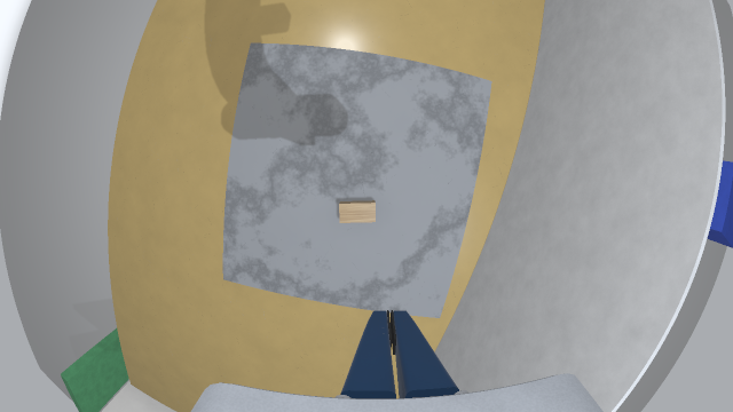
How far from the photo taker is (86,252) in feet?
4.55

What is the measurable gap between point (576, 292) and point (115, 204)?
999mm

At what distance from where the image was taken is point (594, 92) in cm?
54.1

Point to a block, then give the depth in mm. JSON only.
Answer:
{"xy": [357, 212], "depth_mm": 400}

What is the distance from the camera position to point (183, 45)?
371 millimetres

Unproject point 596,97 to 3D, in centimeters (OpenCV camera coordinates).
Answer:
(60.2, -28.4, 53.6)

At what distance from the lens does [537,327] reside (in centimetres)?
57.1

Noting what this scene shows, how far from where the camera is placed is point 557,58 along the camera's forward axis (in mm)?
737

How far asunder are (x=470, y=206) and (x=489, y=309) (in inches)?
22.91

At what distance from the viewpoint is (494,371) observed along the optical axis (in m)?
0.67

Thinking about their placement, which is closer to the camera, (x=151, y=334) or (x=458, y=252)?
(x=458, y=252)

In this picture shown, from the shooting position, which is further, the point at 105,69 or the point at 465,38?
the point at 105,69

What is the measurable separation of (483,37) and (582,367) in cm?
63.7

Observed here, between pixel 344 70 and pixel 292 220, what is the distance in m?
0.24

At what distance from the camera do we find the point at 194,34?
14.47 inches

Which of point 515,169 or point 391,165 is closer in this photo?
point 391,165

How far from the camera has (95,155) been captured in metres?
1.26

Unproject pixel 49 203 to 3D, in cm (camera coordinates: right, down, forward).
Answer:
(-269.2, -2.4, 132.2)
